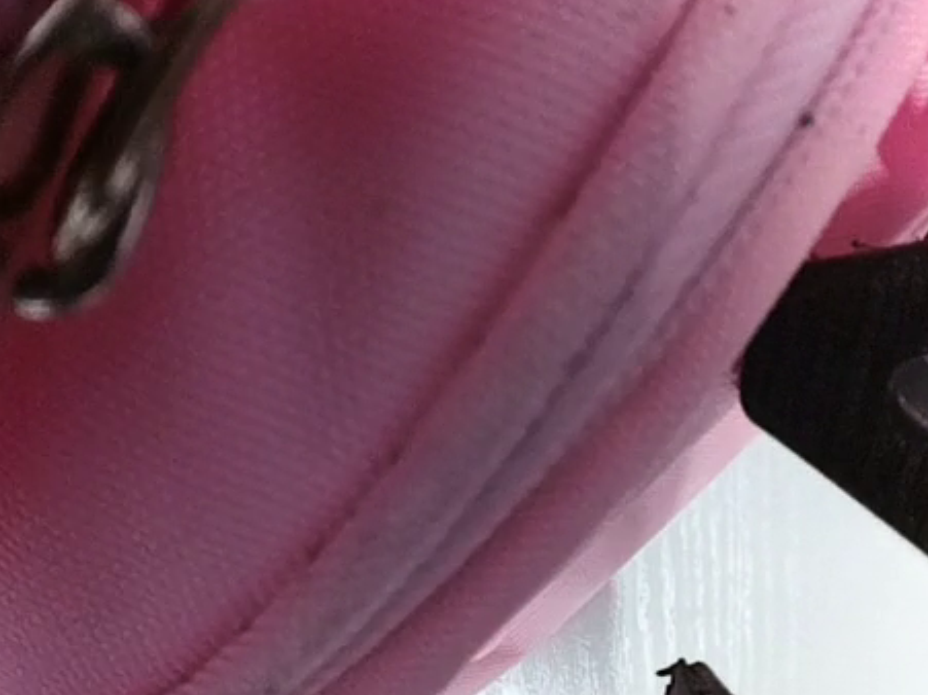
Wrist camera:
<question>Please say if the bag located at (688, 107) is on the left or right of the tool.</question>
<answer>right</answer>
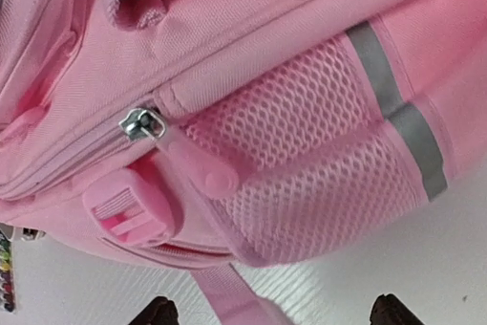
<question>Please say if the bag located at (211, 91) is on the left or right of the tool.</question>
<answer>left</answer>
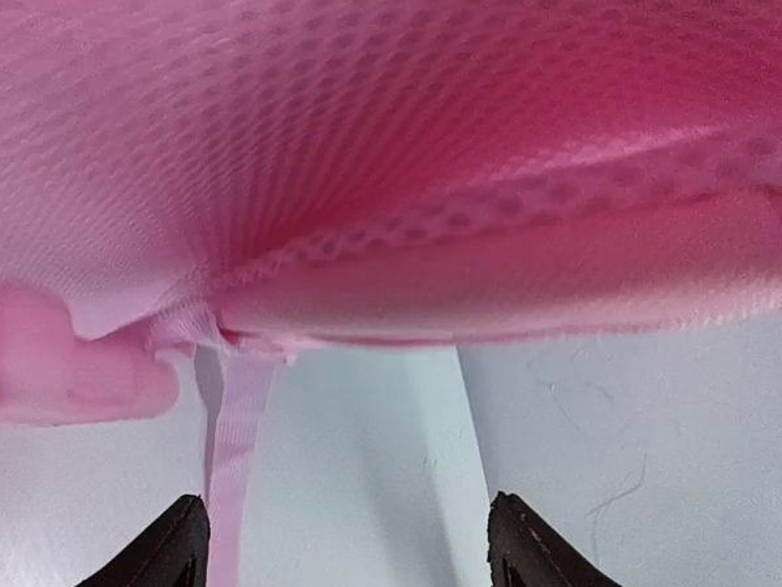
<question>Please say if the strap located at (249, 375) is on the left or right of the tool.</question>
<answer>left</answer>
